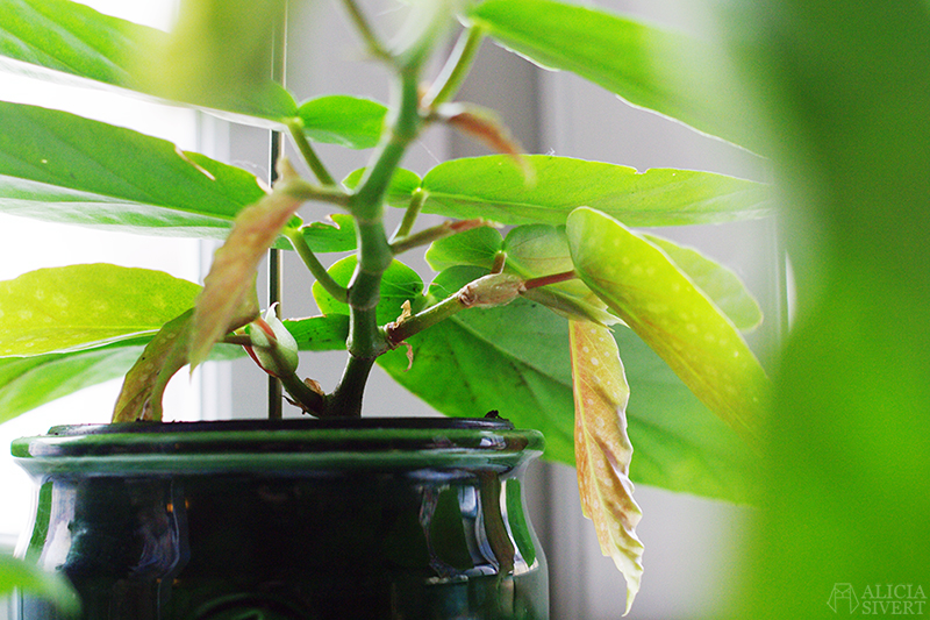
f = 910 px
(1) Tell me how far into the scene the spot at pixel column 858, row 57 sits, measured from the camera.
A: 0.19 m
B: 0.11 m
C: 0.06 m
Solution: B: 0.11 m
(2) How far does the plant stem seen at column 373, row 250 lie from the point of view of this shot?
A: 0.15 m
B: 0.24 m
C: 0.09 m
D: 0.05 m
Solution: B: 0.24 m
(3) Checking: how far is the dark green ceramic pot seen at column 287, row 521 from my camera right now?
A: 0.52 m
B: 0.35 m
C: 0.76 m
D: 0.23 m
Solution: D: 0.23 m
(4) distance from the dark green ceramic pot seen at column 287, row 521 to the pot rim seen at column 276, row 446?
A: 0.02 m
B: 0.01 m
C: 0.04 m
Solution: A: 0.02 m
